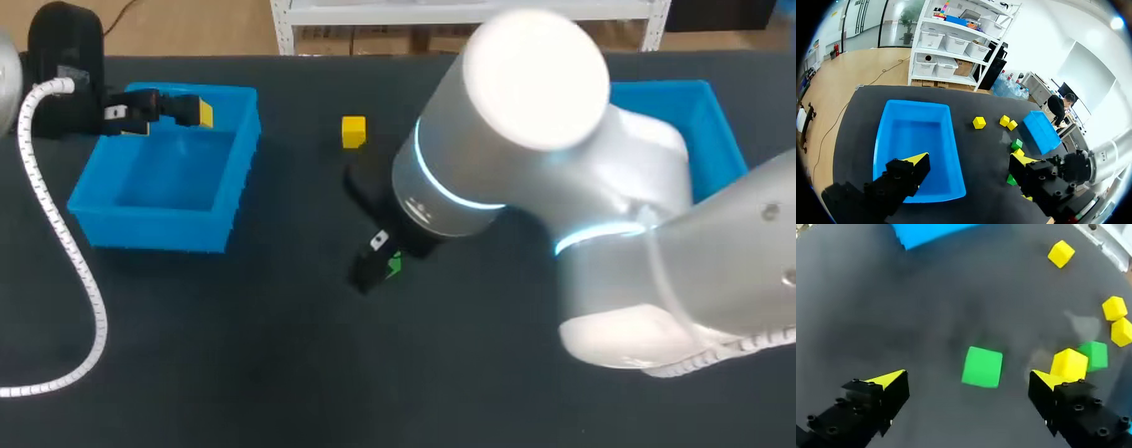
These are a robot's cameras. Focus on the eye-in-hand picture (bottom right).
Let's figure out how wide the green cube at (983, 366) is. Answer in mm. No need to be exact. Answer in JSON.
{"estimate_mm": 30}
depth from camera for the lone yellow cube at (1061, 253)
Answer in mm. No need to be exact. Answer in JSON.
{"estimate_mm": 218}
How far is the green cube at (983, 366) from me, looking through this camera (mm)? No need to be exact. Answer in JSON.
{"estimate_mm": 129}
